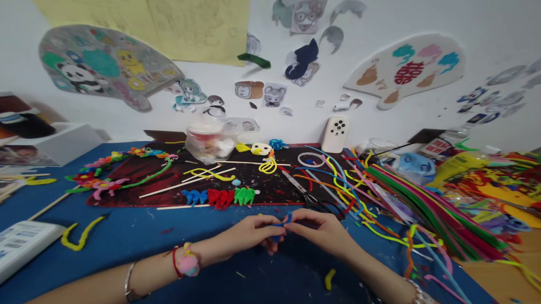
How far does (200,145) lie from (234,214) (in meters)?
0.247

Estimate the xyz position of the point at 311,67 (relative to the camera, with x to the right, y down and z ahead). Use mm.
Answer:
(106, -294, 441)

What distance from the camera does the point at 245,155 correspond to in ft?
1.669

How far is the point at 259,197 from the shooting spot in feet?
1.164

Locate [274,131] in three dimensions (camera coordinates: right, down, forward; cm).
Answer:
(1.3, -9.9, 58.4)

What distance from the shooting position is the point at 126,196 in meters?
0.305

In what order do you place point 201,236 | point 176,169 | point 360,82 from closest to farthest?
point 201,236
point 176,169
point 360,82

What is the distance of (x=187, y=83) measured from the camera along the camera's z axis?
1.404 ft

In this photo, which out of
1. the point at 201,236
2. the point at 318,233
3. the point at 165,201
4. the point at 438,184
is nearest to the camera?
the point at 318,233

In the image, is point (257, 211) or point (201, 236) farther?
point (257, 211)

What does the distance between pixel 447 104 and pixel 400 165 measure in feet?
1.028

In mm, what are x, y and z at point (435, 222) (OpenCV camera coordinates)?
(370, 213, 362)

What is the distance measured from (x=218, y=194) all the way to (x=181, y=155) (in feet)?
0.723

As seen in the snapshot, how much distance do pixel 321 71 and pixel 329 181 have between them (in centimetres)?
39.8

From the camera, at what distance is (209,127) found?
0.392m

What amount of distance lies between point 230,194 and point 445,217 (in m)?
0.474

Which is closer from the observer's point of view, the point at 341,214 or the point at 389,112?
the point at 341,214

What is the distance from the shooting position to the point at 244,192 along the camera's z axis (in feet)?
1.131

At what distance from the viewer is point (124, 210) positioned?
28.0cm

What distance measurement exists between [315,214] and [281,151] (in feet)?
1.138

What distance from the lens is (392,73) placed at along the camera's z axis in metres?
0.480

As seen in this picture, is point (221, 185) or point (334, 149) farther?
point (334, 149)

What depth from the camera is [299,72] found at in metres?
0.445
